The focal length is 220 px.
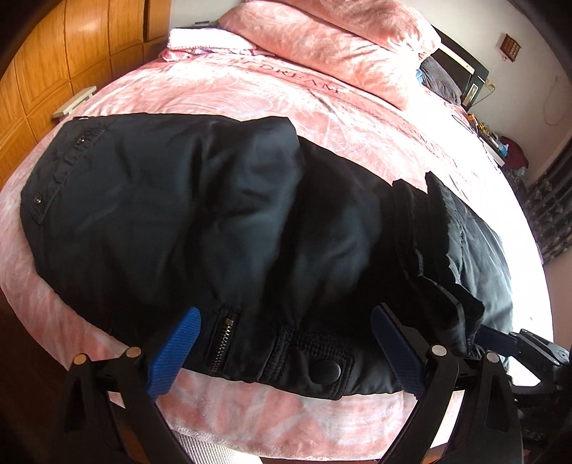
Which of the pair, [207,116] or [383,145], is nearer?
[207,116]

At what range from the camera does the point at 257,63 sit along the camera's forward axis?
0.417 m

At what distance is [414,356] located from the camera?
0.217 feet

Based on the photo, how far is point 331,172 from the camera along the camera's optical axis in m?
0.202

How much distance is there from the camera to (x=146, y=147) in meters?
0.155

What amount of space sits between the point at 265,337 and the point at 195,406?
0.255ft

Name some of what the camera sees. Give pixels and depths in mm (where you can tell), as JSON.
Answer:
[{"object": "folded white towel", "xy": [207, 39]}, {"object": "cluttered shelf", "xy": [501, 143]}, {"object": "pink bed", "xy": [358, 118], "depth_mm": 360}, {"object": "wooden wardrobe", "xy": [54, 64]}]

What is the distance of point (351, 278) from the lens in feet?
0.488

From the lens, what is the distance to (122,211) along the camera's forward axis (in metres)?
0.133

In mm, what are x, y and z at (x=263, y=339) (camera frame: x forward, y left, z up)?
(122, 13, -58)

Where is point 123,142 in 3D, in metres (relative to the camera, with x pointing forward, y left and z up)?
(0.150, 0.155, 0.096)

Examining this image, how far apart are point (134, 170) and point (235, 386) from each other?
18.9 centimetres

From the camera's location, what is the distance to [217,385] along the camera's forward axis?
0.123m

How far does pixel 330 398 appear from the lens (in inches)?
4.55

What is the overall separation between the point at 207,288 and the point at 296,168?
139mm

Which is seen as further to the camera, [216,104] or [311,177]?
[216,104]

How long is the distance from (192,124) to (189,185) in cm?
7.5

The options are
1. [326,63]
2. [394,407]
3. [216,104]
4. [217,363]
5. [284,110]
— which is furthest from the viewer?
[326,63]
